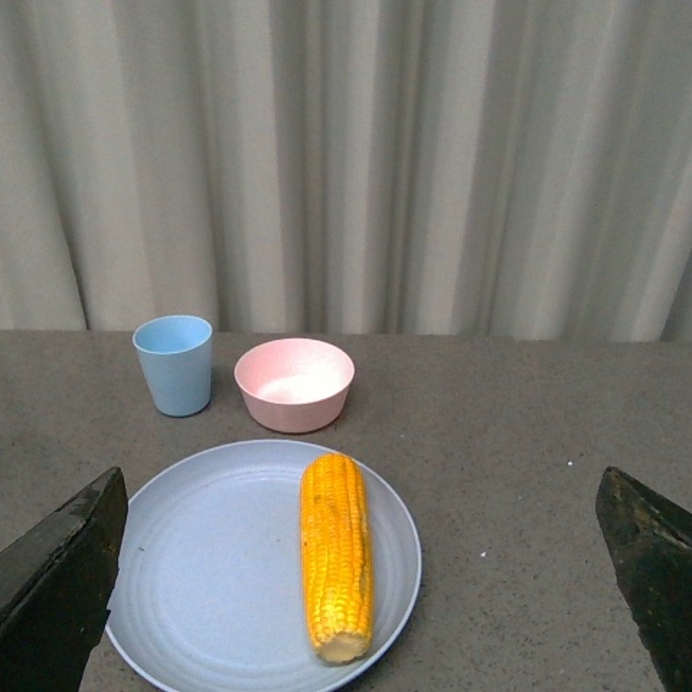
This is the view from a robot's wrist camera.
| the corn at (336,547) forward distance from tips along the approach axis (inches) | 7.3 |
